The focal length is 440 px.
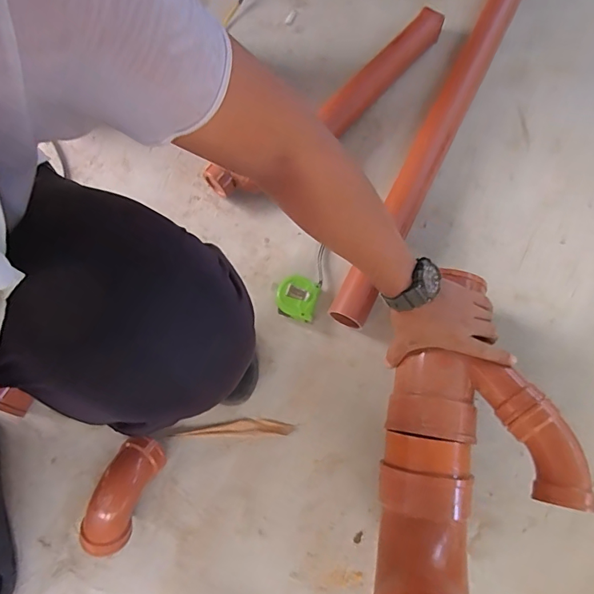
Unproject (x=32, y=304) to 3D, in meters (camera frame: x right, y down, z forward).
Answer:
(-0.159, 0.005, 0.265)

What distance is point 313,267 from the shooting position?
0.705 metres

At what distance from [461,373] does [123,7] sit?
502 millimetres

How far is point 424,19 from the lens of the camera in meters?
0.762

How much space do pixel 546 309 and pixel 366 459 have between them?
1.192 feet

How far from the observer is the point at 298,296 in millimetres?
660

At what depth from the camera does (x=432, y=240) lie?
0.720m

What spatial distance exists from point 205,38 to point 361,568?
2.045ft

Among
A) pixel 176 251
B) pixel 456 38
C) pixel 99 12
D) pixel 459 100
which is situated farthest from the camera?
pixel 456 38

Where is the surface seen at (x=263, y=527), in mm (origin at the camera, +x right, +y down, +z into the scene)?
(-46, 313, 601)

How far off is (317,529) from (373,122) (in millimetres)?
651

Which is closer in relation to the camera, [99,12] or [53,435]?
[99,12]

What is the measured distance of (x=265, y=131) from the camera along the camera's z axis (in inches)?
13.90

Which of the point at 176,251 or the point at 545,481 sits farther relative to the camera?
the point at 545,481

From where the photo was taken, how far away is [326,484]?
2.003 feet

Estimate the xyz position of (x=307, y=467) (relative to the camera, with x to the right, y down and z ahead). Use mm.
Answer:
(15, 238, 616)

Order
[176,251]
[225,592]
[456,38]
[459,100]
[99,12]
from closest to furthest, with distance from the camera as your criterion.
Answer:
1. [99,12]
2. [176,251]
3. [225,592]
4. [459,100]
5. [456,38]

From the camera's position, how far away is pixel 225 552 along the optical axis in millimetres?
591

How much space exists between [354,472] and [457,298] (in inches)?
10.73

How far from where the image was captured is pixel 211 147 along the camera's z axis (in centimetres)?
34.1

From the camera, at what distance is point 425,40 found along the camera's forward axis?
798mm

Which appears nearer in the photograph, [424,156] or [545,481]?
[545,481]

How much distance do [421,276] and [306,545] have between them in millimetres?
393
